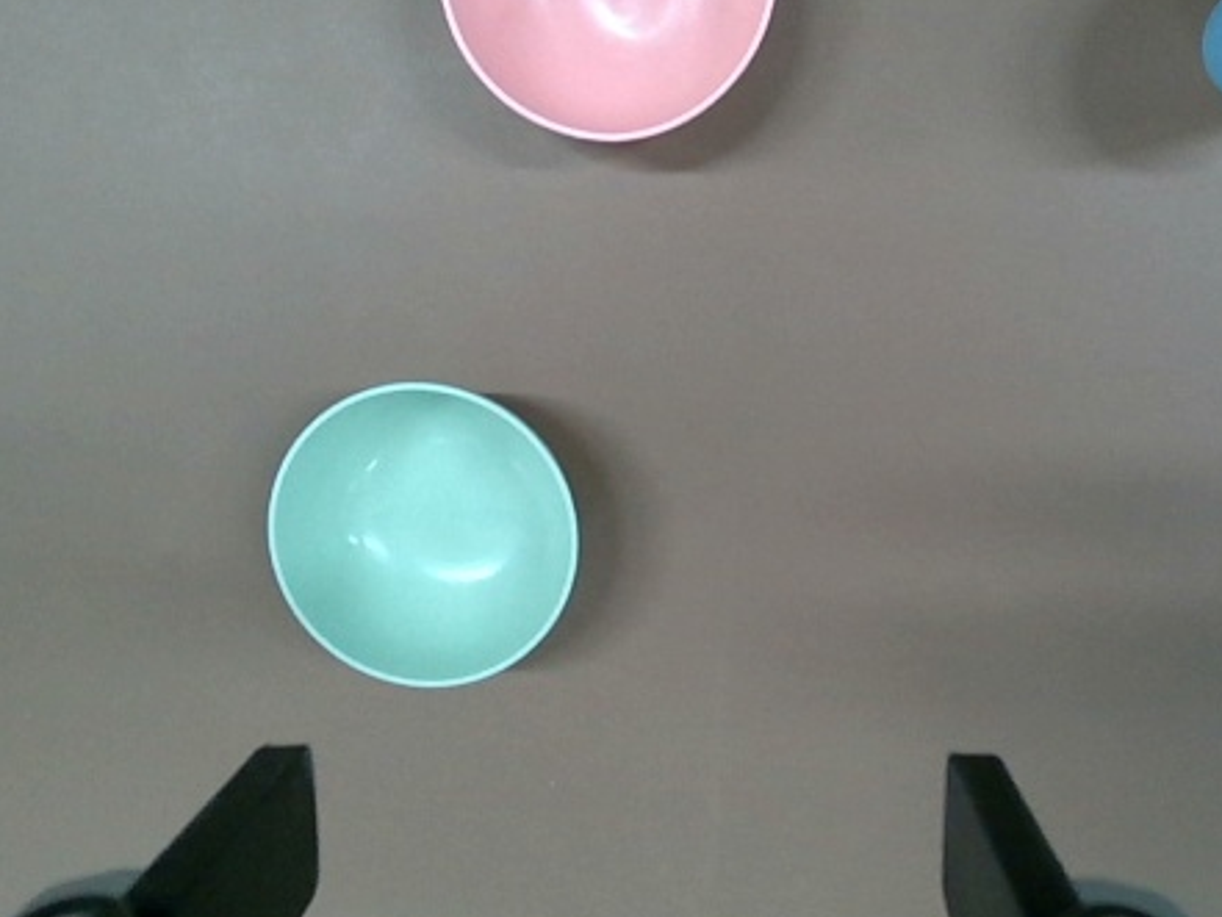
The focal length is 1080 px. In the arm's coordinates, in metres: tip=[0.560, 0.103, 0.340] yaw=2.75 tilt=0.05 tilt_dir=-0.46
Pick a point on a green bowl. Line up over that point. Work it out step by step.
Green bowl: at (422, 533)
Going straight down, the gripper lands at: (717, 431)
Error right in the image ≈ -0.140 m
Error up in the image ≈ -0.046 m
Image right, in the arm's axes = (cos(yaw), sin(yaw)) = (cos(2.75), sin(2.75)) = (-0.924, 0.382)
Image up, in the arm's axes = (-sin(yaw), cos(yaw)) = (-0.382, -0.924)
Move = error right × image right + error up × image up = -0.140 × (-0.924, 0.382) + (-0.046) × (-0.382, -0.924) = (0.147, -0.011) m
Goal = tip + move = (0.560, 0.103) + (0.147, -0.011) = (0.707, 0.092) m
Length of the move = √(0.147² + (-0.011)²) = 0.147 m
Lined up to begin with (within 0.02 m)? 0.147 ≥ 0.02, so no
